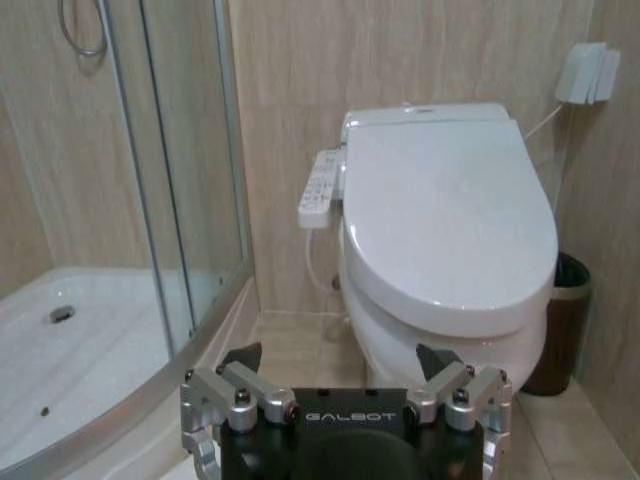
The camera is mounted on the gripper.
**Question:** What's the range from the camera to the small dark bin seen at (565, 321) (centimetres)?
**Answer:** 90.2 cm

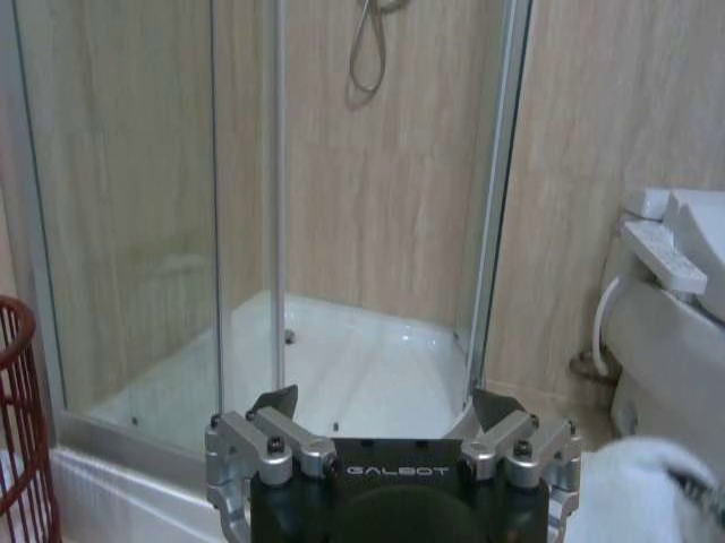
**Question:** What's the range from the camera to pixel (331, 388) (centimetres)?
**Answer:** 111.1 cm

